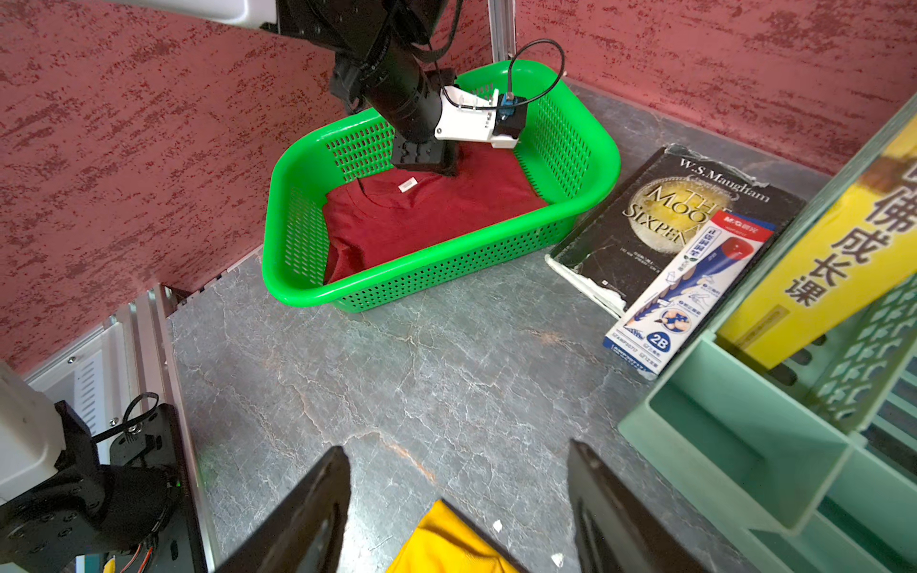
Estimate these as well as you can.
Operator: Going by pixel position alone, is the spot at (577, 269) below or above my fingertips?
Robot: above
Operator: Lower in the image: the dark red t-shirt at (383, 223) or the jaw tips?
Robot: the jaw tips
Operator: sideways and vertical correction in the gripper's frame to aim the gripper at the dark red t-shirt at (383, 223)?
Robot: 0.096 meters to the left, then 0.040 meters down
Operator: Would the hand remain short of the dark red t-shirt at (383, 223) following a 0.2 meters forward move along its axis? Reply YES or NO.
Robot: YES
